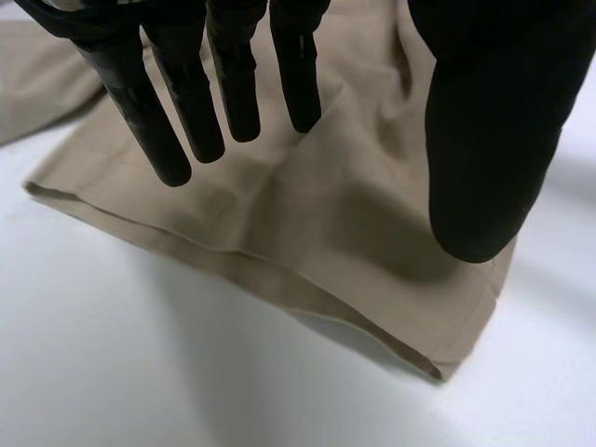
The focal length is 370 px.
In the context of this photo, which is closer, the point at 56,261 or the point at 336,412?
the point at 336,412

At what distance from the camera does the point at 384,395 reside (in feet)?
0.805

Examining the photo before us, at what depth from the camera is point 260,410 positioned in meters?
0.249

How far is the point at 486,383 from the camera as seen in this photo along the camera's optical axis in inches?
9.58

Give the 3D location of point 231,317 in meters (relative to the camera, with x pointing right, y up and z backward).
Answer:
(-0.052, -0.070, -0.284)

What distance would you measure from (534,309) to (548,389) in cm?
5.4

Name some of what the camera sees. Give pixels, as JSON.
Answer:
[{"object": "stitched leg hem", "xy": [279, 270]}]

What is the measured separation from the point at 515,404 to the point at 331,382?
0.391 ft

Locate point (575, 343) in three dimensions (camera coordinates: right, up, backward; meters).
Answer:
(0.191, -0.081, -0.250)

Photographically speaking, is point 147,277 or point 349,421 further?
point 147,277

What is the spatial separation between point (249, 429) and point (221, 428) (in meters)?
0.019

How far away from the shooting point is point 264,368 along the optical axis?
26.3 centimetres

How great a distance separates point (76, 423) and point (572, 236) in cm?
39.3

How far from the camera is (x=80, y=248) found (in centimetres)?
32.8

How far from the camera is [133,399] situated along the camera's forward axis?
0.842 ft

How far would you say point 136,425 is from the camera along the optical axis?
247 millimetres

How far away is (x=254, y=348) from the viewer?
0.887 ft
